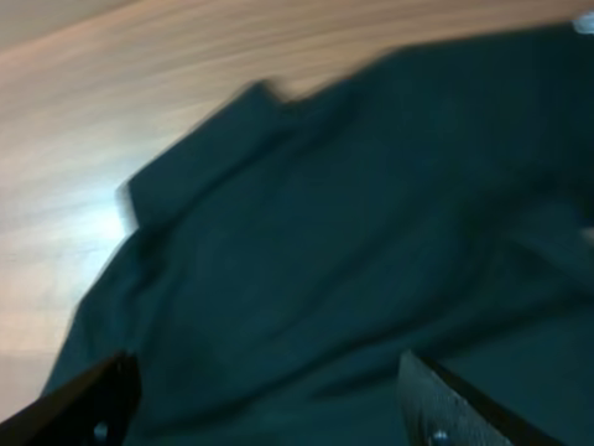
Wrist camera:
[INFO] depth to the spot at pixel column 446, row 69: 12.6 inches
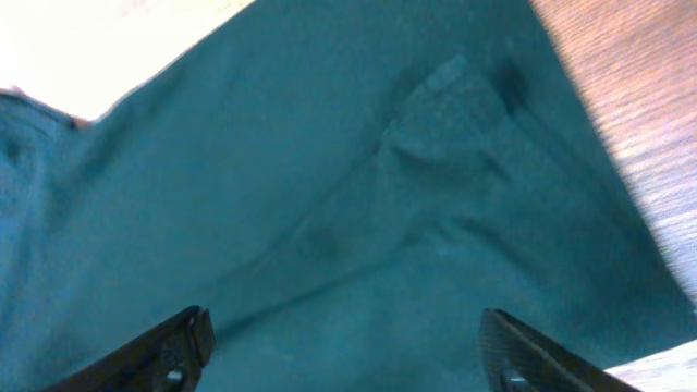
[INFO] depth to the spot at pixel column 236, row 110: 9.9 inches
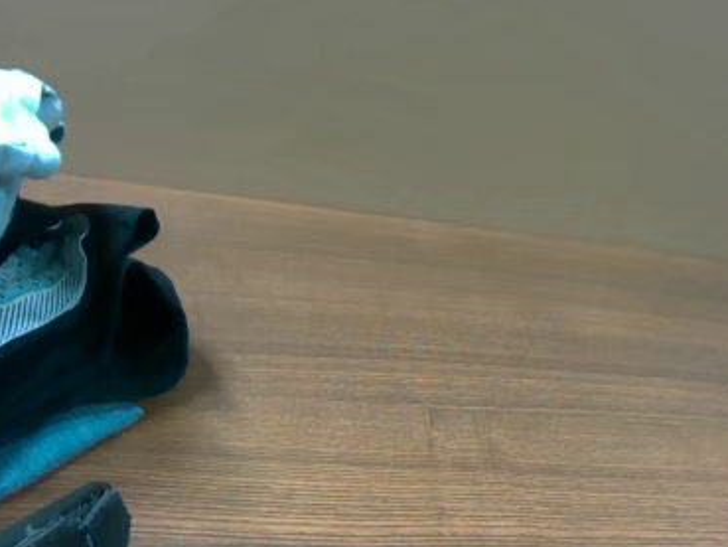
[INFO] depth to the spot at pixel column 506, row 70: 21.8 inches
